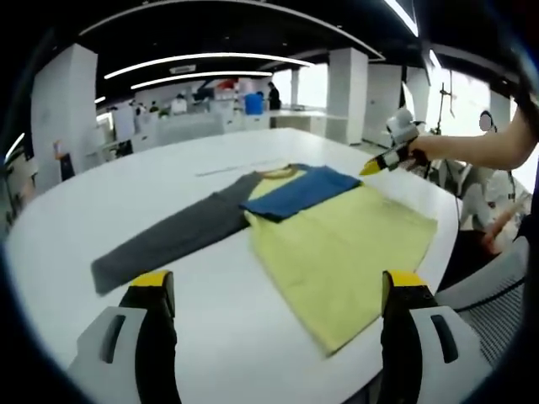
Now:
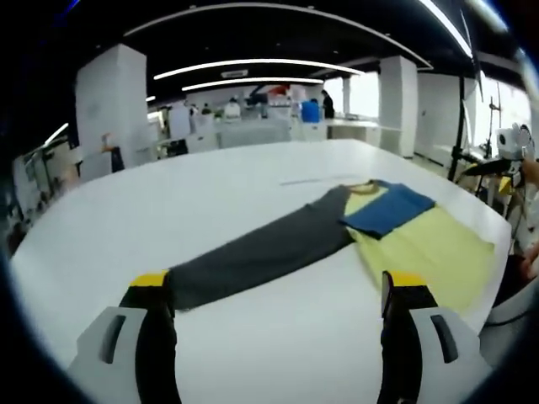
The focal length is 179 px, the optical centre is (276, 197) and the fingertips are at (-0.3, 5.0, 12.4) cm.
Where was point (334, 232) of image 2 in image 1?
[232, 217]
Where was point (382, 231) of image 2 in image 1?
[285, 214]
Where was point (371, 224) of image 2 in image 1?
[274, 207]
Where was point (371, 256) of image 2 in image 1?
[262, 238]
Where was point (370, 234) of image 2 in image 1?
[267, 217]
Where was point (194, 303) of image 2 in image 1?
[109, 288]
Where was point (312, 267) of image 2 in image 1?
[202, 251]
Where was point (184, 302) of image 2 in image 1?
[102, 287]
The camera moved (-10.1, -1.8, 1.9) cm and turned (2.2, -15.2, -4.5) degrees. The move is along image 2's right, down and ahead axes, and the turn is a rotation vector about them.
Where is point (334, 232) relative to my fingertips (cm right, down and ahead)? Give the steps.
Same point in image 1: (232, 217)
Lens distortion: too large to triangulate
Depth by eye ≈ 30.5 cm
Right of the camera ≈ 10.4 cm
Down from the camera ≈ 6.3 cm
Offset = (right, down, depth) - fingertips = (10.4, 6.3, 30.5) - (-0.3, 5.0, 12.4) = (10.7, 1.3, 18.1) cm
Between the fingers? no
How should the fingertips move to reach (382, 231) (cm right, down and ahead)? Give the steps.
Same point in image 1: (285, 214)
Lens distortion: too large to triangulate
Depth by eye ≈ 28.5 cm
Right of the camera ≈ 19.6 cm
Down from the camera ≈ 6.3 cm
Offset = (right, down, depth) - fingertips = (19.6, 6.3, 28.5) - (-0.3, 5.0, 12.4) = (19.9, 1.3, 16.1) cm
Between the fingers? no
